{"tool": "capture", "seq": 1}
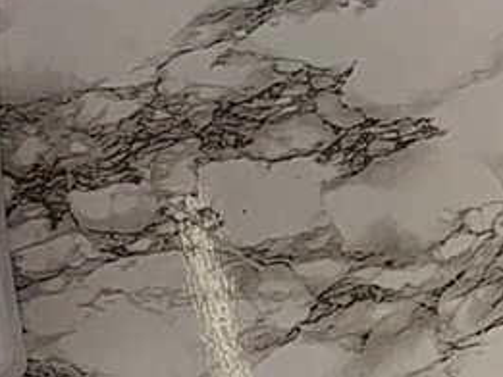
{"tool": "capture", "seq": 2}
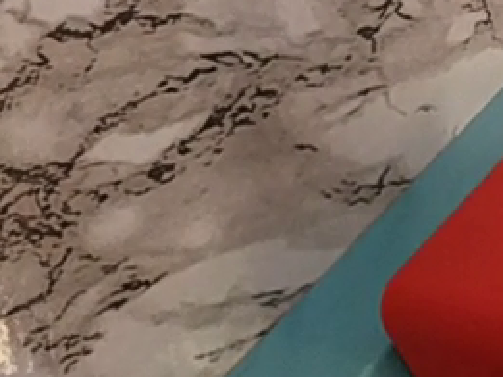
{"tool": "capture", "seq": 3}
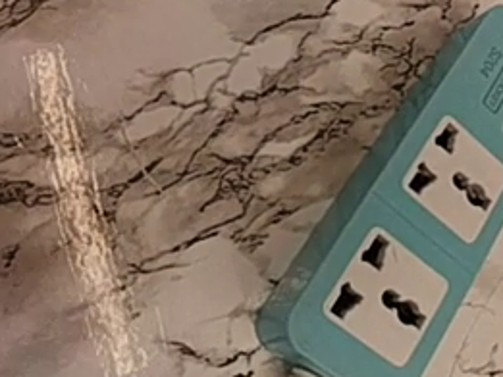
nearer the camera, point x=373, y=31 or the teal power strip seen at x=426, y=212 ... the teal power strip seen at x=426, y=212
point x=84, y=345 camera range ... 8 in
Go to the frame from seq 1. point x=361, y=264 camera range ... 11 in
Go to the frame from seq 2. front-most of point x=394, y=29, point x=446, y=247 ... point x=446, y=247
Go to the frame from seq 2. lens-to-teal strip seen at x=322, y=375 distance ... 4 in
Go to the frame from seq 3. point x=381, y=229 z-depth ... 8 in
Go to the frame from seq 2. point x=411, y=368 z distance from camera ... 4 in
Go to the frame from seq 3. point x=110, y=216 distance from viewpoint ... 8 in
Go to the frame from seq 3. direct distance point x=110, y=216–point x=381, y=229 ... 3 in
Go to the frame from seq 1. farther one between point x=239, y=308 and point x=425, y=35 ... point x=425, y=35
